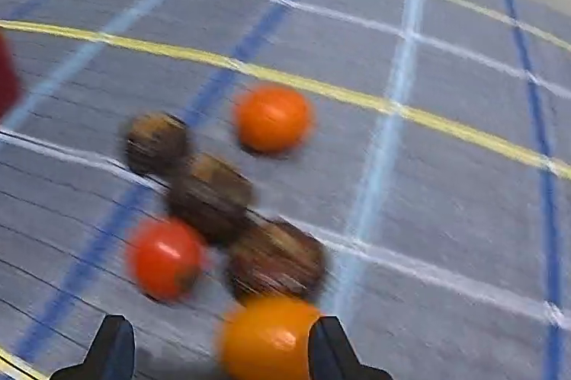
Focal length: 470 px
Question: width of the tomato near (165, 250)?
Answer: Approximately 1.2 inches.

Question: closer one? the orange fruit near (262, 339) / the tomato near (165, 250)
Answer: The orange fruit.

